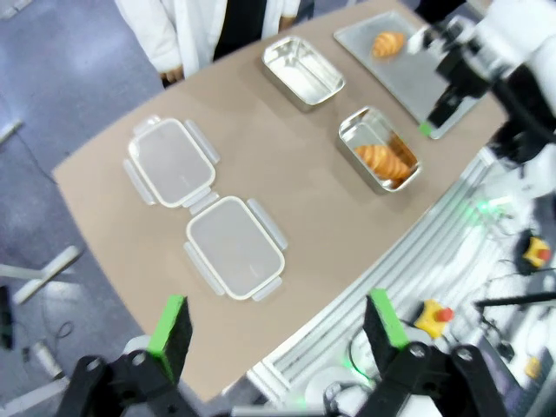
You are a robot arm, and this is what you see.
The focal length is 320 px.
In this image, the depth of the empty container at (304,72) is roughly 731 millimeters.
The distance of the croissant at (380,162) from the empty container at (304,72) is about 299 millimeters.
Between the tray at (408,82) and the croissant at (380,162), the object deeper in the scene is the tray.
